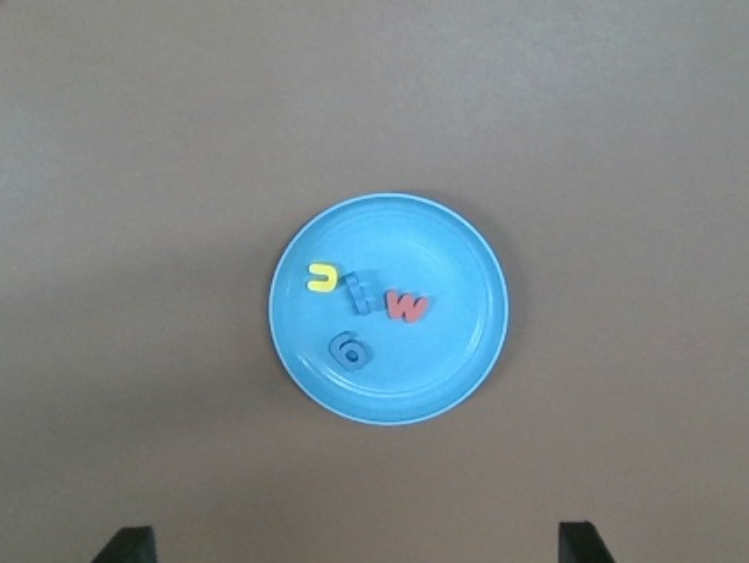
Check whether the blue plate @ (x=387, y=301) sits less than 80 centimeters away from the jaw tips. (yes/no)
Yes.
